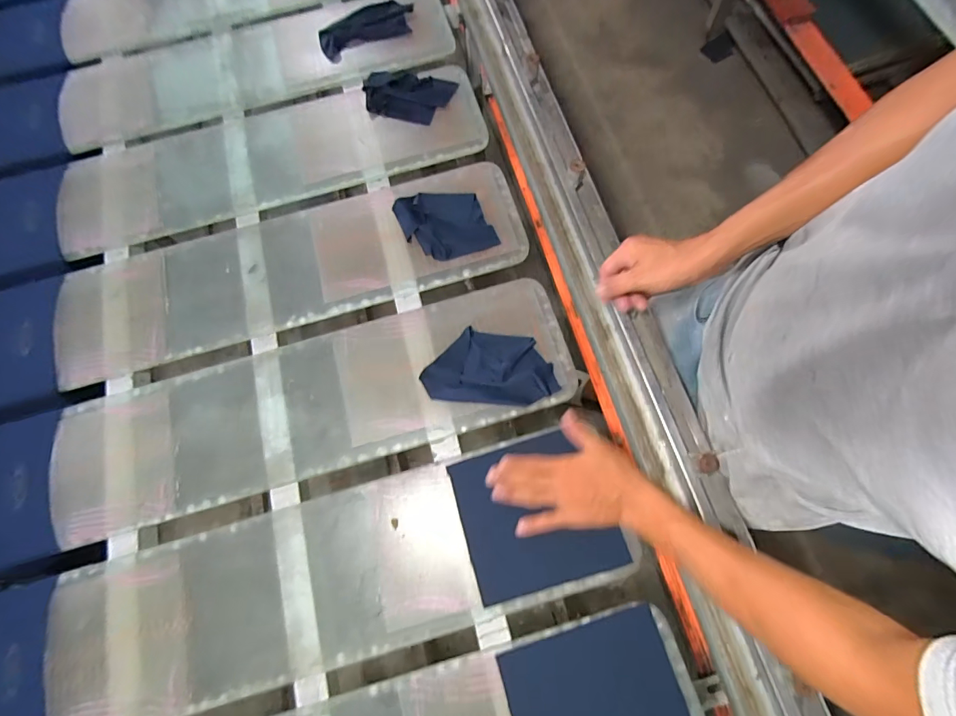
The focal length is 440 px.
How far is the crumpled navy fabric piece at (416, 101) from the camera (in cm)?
79.5
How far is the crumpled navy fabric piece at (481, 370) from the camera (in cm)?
63.6
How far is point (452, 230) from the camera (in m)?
0.699
